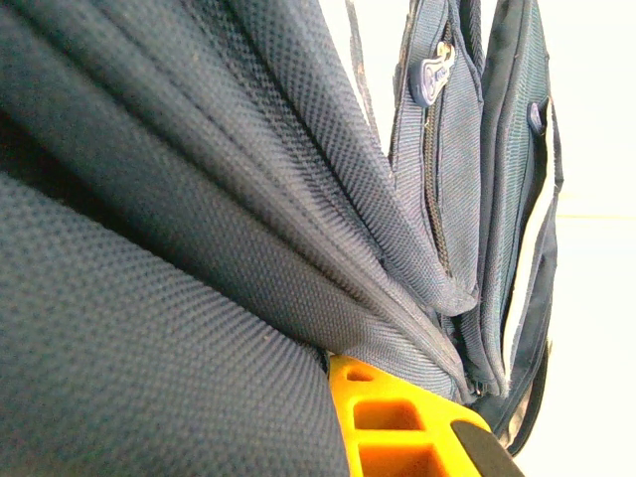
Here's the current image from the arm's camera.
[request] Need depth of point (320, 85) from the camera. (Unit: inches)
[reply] 2.7
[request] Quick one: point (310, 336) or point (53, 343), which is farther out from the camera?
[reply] point (310, 336)
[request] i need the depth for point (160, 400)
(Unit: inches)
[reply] 1.8
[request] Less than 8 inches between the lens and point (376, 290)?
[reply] yes
